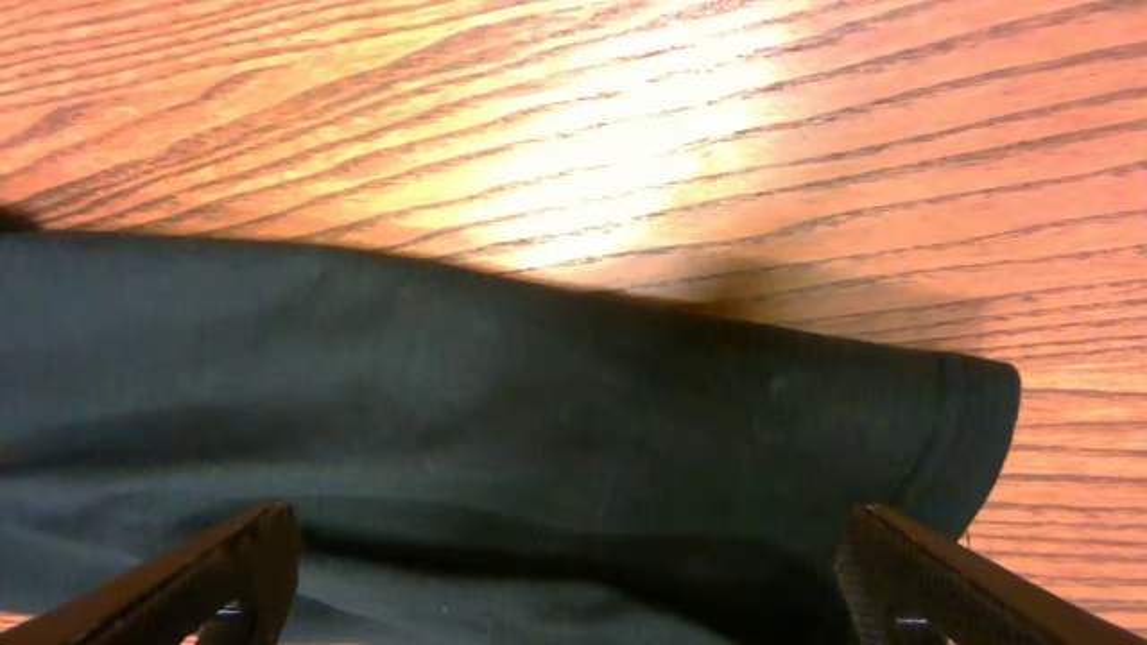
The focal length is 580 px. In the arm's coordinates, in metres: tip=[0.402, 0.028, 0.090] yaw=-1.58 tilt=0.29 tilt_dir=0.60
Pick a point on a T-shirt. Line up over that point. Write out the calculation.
T-shirt: pixel (536, 395)
Where the gripper would land: (616, 381)
Gap right in the image: about -0.025 m
Gap up in the image: about -0.006 m
Image right, in the arm's axes = (cos(yaw), sin(yaw)) = (cos(-1.58), sin(-1.58)) = (-0.009, -1.000)
Image up, in the arm's axes = (-sin(yaw), cos(yaw)) = (1.000, -0.009)
Move = gap right * image right + gap up * image up = -0.025 * (-0.009, -1.000) + (-0.006) * (1.000, -0.009) = (-0.006, 0.025) m
New position = tip + move = (0.402, 0.028) + (-0.006, 0.025) = (0.396, 0.053) m
Length of the move = sqrt((-0.006)^2 + 0.025^2) = 0.026 m
Lined up to begin with (within 0.02 m)? 0.026 >= 0.02, so no
